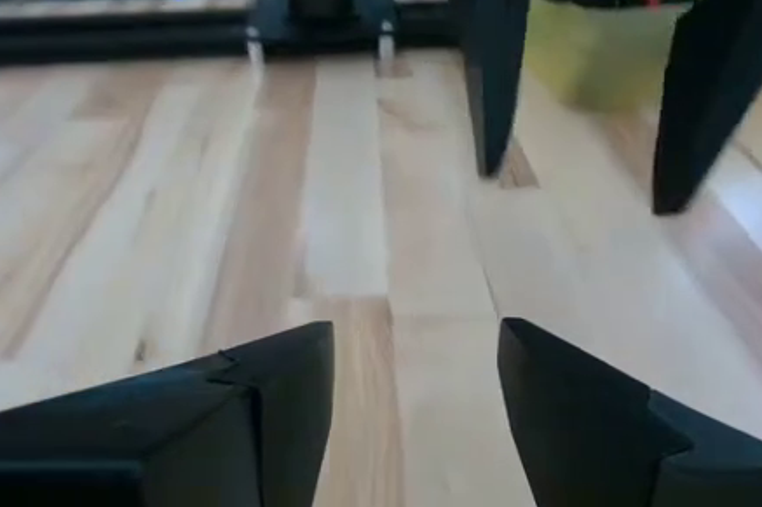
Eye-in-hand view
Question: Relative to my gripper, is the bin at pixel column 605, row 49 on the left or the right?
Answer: right

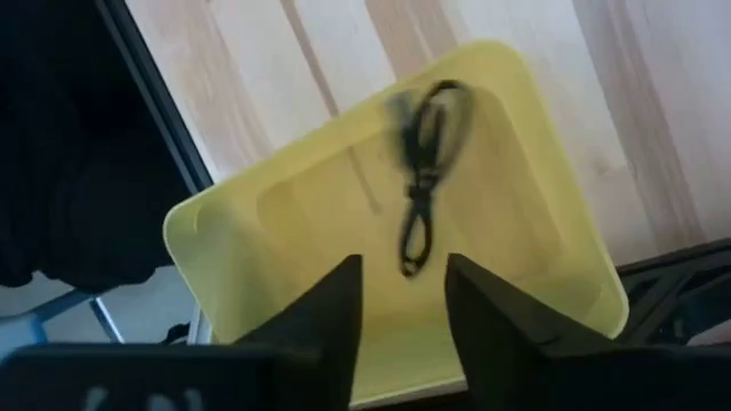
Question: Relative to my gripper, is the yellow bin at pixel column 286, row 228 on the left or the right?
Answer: left

